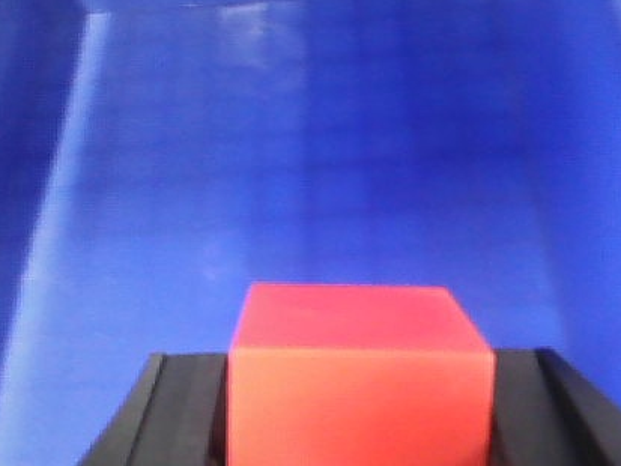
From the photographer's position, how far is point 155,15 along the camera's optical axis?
0.546 metres

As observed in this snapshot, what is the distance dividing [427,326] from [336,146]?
356mm

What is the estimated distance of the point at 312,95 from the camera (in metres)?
0.483

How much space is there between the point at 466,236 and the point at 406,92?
11.6cm

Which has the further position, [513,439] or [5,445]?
[5,445]

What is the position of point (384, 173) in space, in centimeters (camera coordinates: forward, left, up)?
(44.1, -4.4, 3.6)

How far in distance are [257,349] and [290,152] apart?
1.204 feet

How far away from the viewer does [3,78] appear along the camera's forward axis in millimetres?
475

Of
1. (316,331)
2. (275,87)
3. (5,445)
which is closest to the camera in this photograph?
(316,331)

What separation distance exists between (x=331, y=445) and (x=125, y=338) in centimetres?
32.3

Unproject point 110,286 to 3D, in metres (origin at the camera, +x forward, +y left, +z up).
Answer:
(0.423, 0.111, -0.030)

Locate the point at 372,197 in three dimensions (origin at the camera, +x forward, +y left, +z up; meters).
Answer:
(0.432, -0.036, 0.021)

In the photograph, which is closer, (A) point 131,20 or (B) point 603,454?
(B) point 603,454

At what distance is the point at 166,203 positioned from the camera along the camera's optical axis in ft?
1.475

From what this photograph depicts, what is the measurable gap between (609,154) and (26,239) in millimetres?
328

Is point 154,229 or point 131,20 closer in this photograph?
point 154,229

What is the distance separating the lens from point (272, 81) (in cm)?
49.4

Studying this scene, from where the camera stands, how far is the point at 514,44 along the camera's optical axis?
449 millimetres

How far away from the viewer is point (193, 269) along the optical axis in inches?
16.59

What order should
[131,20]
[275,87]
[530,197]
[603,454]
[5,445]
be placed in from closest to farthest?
1. [603,454]
2. [5,445]
3. [530,197]
4. [275,87]
5. [131,20]

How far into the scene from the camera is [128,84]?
509 millimetres

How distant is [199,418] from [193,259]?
13.07 inches

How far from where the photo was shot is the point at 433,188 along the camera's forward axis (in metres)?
0.429
